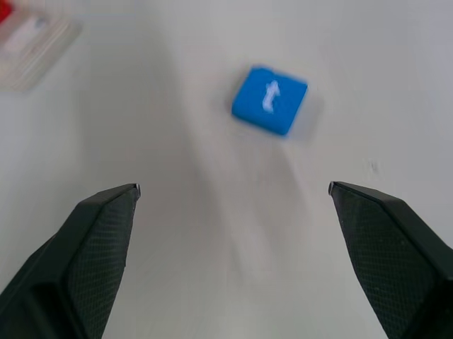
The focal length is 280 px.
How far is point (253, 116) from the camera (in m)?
0.16
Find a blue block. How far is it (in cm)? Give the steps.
Pixel: (270, 98)
Endpoints: (241, 87), (296, 110)
Apparent span = √((296 - 241)² + (110 - 87)²) = 60 px
Real span ≈ 3.5 cm
Distance from the camera = focal length × real span / apparent span = 280 × 3.5 / 60 = 16.3 cm
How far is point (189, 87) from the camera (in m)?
0.18
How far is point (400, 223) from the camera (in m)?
0.07
